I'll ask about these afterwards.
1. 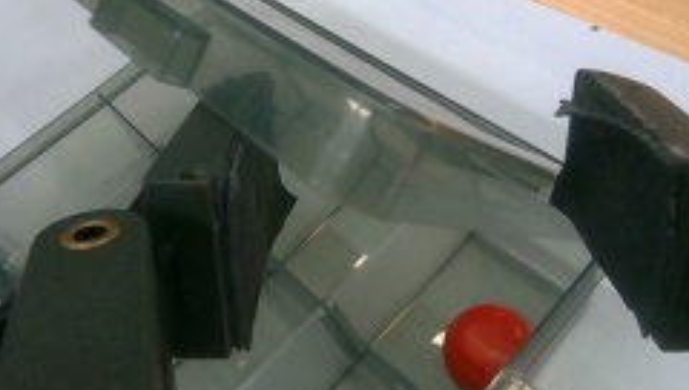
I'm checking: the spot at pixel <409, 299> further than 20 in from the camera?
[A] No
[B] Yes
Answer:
A
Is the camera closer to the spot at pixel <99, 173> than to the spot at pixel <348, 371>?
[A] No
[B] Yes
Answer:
A
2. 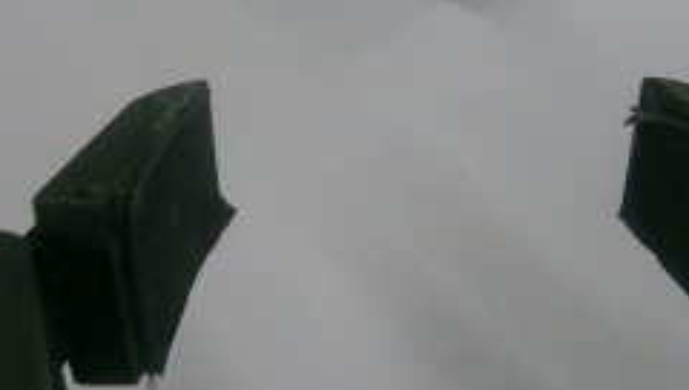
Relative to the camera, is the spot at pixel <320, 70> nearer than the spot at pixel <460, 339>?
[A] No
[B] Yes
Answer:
A
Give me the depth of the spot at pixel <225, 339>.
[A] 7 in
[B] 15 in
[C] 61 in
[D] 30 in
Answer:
A
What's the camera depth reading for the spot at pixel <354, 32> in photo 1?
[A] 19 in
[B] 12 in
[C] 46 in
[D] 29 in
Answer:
B
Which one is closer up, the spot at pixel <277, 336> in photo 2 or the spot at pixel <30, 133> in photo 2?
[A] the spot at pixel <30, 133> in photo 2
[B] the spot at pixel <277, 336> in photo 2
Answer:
B
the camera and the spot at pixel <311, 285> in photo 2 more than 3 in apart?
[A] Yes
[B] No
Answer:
A
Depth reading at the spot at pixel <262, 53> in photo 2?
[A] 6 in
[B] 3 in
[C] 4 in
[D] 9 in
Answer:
D
